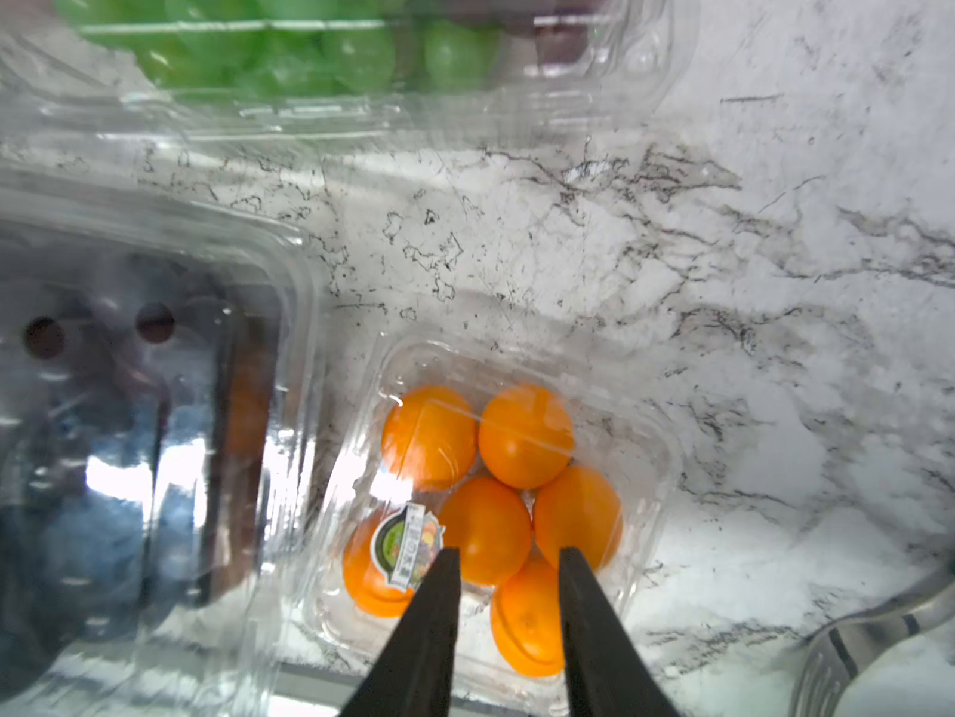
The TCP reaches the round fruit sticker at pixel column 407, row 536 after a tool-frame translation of 3.4 centimeters to the left, 2.0 centimeters down and 2.7 centimeters forward.
